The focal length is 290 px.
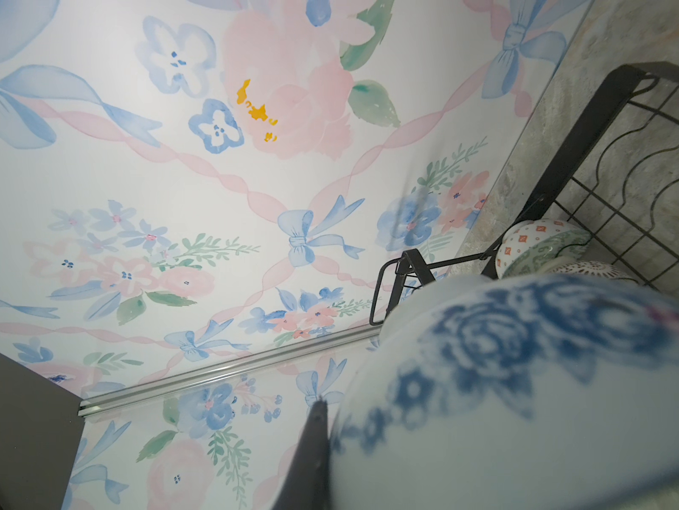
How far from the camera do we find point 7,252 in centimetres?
39.7

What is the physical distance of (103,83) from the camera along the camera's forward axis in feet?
0.954

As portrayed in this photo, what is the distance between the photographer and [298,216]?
489mm

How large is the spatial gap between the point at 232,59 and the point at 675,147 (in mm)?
449

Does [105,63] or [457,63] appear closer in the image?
[105,63]

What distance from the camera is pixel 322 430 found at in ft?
0.246

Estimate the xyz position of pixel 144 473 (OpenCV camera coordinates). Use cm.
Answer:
(-43.9, 46.2, 63.9)

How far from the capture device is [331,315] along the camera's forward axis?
2.503 ft

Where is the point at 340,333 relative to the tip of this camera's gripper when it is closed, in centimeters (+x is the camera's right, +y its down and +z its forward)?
(0.4, 16.7, 74.3)

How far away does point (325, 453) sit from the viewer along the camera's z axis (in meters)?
0.068

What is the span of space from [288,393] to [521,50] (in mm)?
809

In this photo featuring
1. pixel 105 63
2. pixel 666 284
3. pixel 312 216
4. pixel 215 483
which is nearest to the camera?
pixel 105 63

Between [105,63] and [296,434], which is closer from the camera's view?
[105,63]

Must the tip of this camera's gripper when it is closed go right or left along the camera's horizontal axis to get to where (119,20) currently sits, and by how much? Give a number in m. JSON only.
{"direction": "left", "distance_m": 0.200}

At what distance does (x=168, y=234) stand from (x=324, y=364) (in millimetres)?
542

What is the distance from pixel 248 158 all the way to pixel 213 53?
117 millimetres

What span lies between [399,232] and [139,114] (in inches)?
17.80

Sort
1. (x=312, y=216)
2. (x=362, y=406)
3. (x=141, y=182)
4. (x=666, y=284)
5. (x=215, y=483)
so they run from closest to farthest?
(x=362, y=406), (x=666, y=284), (x=141, y=182), (x=312, y=216), (x=215, y=483)

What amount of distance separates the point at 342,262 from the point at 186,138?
1.173 feet

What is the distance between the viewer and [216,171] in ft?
1.285

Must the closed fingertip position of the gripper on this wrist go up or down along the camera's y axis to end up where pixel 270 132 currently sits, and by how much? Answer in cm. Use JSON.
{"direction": "up", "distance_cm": 20.0}

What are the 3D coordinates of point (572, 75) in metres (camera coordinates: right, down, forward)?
(0.304, -0.219, 0.372)

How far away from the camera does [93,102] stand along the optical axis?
0.300 m

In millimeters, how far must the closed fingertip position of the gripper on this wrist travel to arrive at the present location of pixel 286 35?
343

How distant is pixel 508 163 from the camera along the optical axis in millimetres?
493

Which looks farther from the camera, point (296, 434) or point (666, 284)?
point (296, 434)

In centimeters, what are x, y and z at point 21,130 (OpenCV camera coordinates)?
(-33.6, -12.4, 30.1)
